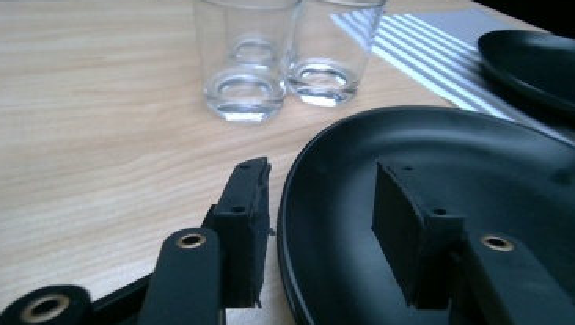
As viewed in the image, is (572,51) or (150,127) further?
(572,51)

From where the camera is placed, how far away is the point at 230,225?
75 mm

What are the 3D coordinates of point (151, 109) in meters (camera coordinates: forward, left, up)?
(0.260, 0.103, 0.041)

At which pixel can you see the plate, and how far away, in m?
[505,182], 0.206 m

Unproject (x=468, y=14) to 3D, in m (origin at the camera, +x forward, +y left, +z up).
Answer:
(0.555, -0.297, 0.242)

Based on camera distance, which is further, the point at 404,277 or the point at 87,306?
the point at 404,277

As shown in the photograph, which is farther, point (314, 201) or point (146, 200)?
point (146, 200)

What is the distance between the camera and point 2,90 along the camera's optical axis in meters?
0.258

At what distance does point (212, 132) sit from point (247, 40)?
69mm

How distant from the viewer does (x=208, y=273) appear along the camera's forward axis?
0.061m

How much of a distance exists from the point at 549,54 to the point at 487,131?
0.901 feet

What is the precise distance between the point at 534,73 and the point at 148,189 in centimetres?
41.3

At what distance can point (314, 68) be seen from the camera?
268mm

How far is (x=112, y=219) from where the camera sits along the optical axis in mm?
180

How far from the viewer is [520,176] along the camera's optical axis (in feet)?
0.690

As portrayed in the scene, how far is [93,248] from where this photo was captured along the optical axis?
6.53 inches

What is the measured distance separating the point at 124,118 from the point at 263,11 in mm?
126

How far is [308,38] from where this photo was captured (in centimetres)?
25.3
